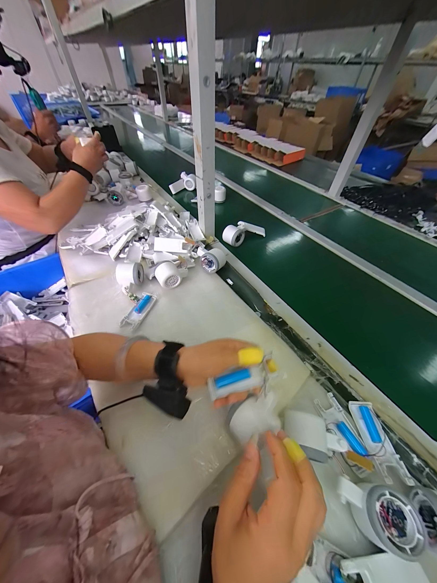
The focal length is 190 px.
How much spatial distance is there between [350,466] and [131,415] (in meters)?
0.35

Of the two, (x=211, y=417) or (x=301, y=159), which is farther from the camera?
(x=301, y=159)

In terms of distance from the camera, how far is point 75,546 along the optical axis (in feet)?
0.56

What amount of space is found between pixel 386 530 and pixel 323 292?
696 mm

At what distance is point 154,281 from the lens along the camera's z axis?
0.52 metres

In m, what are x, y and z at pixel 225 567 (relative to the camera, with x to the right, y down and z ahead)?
(0.005, 0.223, 0.157)

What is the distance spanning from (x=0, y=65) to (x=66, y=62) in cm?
130.8

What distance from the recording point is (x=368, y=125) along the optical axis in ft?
2.44

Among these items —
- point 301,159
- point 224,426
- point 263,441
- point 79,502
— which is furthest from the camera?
point 301,159

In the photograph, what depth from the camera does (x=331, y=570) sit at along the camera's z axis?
0.23 metres

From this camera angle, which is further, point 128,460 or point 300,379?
point 300,379

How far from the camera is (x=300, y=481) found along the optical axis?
17.1 centimetres

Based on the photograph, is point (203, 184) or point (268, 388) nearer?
point (268, 388)

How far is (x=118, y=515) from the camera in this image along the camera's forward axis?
8.27 inches

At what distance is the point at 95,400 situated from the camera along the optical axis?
33.2 cm

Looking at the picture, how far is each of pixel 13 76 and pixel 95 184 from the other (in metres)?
0.67

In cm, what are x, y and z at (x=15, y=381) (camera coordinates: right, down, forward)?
(-23.6, 10.5, 22.6)

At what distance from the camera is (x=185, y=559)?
23.0 centimetres

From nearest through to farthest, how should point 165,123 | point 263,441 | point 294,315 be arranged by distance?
point 263,441, point 294,315, point 165,123

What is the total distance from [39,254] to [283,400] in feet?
2.91

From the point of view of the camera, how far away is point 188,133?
6.449ft

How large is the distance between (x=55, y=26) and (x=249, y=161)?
1.61m

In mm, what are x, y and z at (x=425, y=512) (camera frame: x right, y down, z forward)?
(260, 278, 244)
